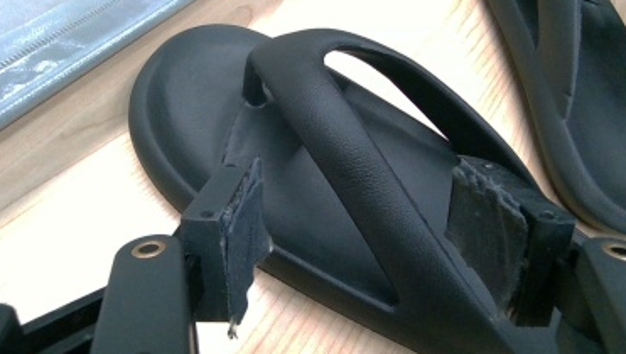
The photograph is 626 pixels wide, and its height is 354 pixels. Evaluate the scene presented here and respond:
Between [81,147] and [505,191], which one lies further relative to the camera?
[81,147]

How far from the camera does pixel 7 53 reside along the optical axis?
18.9 cm

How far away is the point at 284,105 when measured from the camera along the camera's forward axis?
0.495 ft

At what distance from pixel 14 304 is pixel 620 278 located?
0.192 m

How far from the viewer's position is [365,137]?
0.480ft

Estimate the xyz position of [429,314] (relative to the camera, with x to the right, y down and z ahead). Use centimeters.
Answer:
(4.6, 5.4, 14.3)

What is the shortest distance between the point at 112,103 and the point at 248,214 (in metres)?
0.147

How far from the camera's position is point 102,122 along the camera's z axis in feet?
0.615

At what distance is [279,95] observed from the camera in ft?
0.500

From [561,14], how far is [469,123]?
4.93 inches

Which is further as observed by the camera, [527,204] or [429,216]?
[429,216]

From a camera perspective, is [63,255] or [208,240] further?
[63,255]

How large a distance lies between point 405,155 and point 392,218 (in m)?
0.059

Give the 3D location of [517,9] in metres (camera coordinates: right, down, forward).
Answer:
(0.152, -0.125, 0.268)

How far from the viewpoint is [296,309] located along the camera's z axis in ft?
0.540

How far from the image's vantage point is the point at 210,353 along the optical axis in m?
0.150

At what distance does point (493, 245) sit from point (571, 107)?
0.214 m

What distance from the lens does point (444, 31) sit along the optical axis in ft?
0.905

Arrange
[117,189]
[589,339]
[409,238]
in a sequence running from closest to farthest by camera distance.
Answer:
1. [589,339]
2. [409,238]
3. [117,189]

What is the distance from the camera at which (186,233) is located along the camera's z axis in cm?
7.3

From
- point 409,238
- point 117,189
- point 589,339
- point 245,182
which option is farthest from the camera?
point 117,189

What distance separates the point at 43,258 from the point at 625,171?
0.319 meters

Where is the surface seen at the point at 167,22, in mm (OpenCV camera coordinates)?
(-90, -95, 226)
